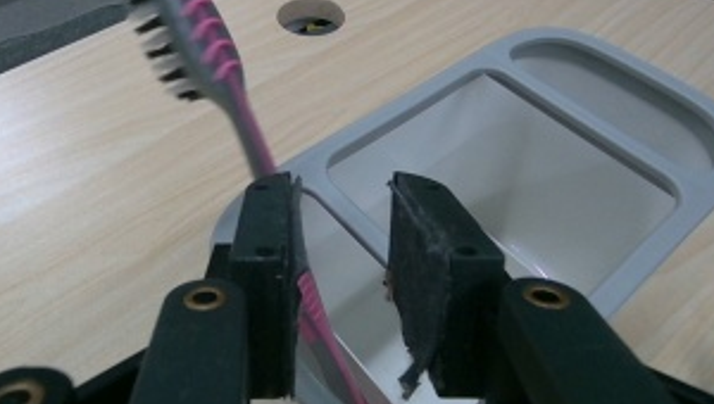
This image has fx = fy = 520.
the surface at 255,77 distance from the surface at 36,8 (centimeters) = 148.6
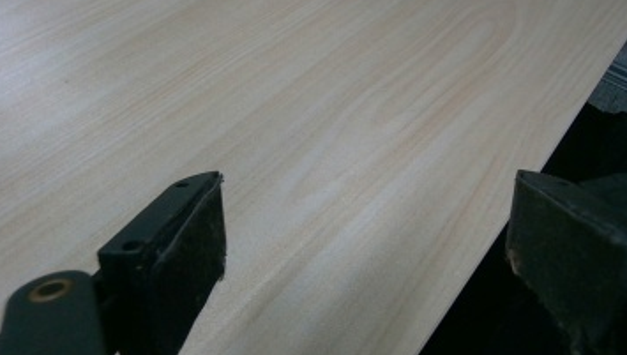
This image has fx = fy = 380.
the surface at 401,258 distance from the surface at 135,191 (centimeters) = 10.2
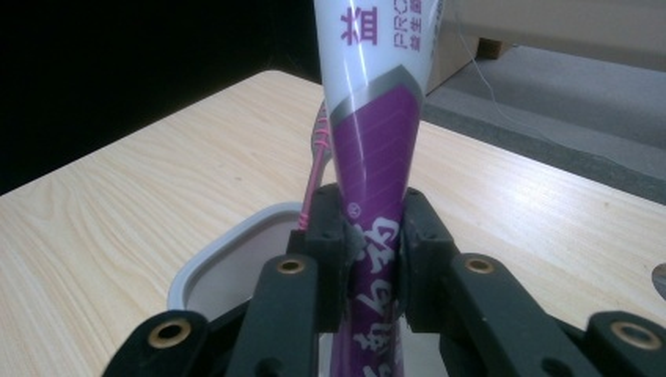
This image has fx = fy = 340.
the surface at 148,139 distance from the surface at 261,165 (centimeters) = 16.4
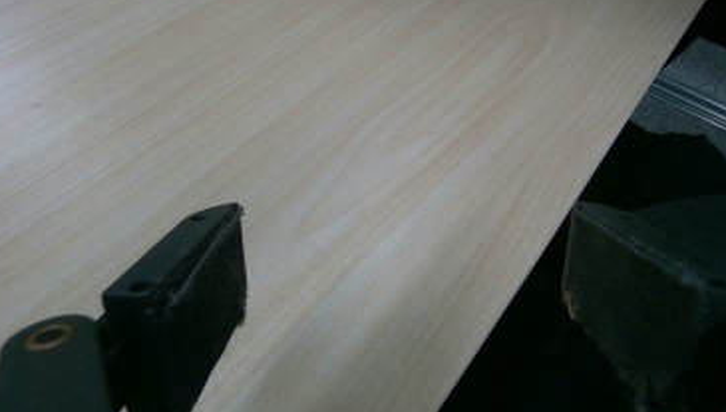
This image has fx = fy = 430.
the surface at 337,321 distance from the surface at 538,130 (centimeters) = 11.3
